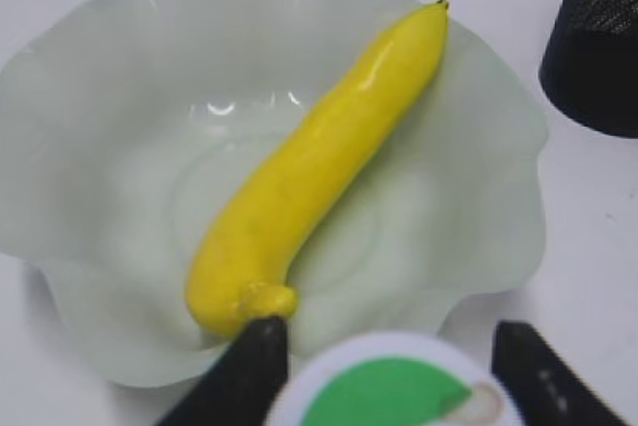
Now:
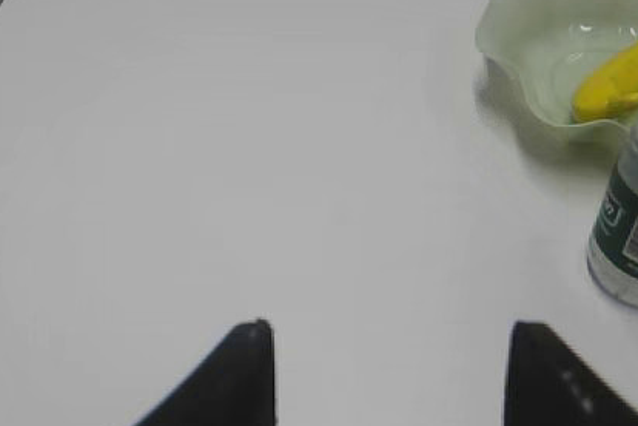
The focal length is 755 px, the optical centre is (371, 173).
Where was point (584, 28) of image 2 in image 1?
[217, 110]
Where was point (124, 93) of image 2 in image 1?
out of view
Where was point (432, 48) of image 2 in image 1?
out of view
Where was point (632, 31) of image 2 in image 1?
[292, 98]
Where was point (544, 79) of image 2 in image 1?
[157, 218]
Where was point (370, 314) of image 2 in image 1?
out of view
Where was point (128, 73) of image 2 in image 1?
out of view
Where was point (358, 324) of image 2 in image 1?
out of view
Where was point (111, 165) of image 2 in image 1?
out of view
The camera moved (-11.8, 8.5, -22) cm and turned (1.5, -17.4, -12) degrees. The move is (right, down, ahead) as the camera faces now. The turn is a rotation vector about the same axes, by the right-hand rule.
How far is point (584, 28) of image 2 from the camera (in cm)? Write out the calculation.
Match in image 1: (217, 110)
Lens distortion: small
With the camera's turn undone = (217, 110) rotated by (-1.5, 17.4, 12) degrees = (461, 124)
Parallax in x = 461 - 584 = -123 px
Pixels from centre = 461 - 371 = 90 px
Depth = (focal length * move right - pixels from centre * move ahead) / parallax = (755 * (-11.8) - 90 * (-22)) / (-123) = (-8909 - (-1980)) / (-123) = -6929 / (-123) = 56.3 cm
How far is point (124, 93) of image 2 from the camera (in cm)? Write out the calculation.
Match in image 1: out of view, so can't triangulate
Depth: about 52.1 cm
